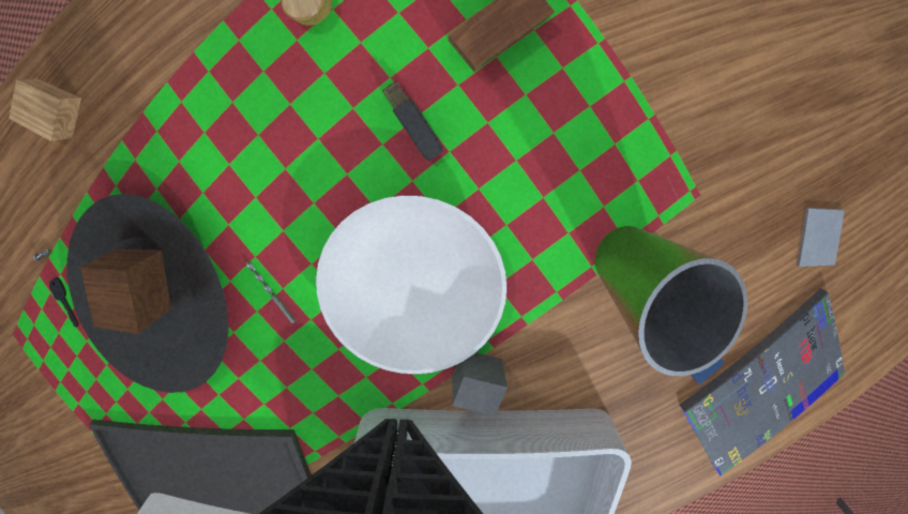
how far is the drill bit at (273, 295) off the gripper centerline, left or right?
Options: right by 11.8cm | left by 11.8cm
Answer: left by 11.8cm
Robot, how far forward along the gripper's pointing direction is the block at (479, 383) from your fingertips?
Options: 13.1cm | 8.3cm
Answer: 13.1cm
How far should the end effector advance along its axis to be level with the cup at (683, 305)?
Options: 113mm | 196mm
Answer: 113mm
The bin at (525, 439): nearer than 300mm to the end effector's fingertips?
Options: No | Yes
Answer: Yes
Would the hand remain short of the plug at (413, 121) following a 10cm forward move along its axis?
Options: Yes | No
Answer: Yes
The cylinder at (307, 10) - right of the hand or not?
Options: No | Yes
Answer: No
